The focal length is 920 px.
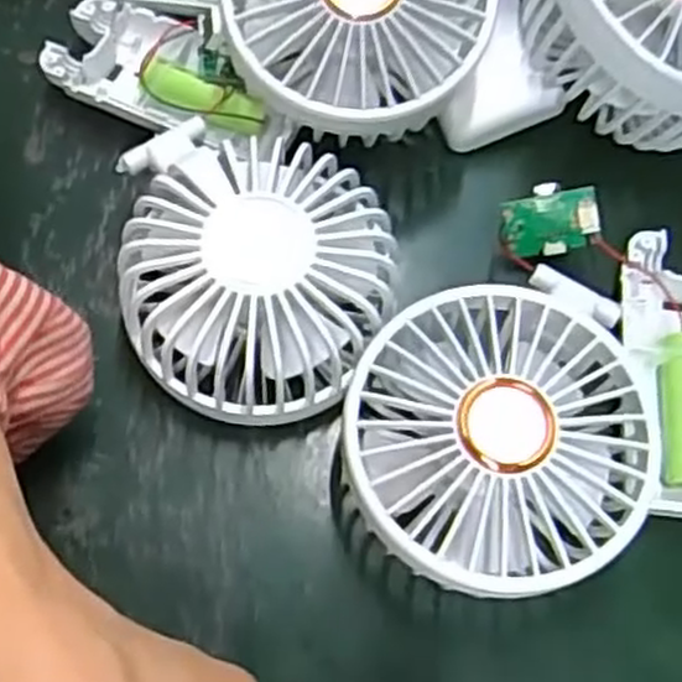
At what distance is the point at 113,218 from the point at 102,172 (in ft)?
0.06

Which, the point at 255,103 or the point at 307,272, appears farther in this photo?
the point at 255,103

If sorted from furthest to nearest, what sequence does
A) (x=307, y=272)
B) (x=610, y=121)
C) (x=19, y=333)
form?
(x=610, y=121)
(x=307, y=272)
(x=19, y=333)

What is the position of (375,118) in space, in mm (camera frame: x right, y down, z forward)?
(11, -70, 290)

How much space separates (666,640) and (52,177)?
253mm

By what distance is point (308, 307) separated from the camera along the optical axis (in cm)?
26.9

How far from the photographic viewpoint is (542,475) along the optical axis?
0.825ft

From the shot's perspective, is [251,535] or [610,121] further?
[610,121]

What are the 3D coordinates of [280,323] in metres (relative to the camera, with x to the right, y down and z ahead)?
(-0.018, -0.005, 0.270)

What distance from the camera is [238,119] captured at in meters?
0.32

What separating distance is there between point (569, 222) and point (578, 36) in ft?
0.19

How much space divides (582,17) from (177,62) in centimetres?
14.1

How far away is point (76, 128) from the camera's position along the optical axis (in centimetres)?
33.3

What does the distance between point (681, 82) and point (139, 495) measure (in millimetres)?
212

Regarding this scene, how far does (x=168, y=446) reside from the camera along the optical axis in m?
0.30

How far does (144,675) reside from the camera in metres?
0.20

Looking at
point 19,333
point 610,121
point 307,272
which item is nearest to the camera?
point 19,333

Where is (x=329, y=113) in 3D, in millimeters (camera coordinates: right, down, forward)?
(-4, -71, 289)

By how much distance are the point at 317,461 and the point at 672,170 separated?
17.2cm

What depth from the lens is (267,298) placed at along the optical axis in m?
0.27

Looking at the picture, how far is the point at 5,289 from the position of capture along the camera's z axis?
237mm

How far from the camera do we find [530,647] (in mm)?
276
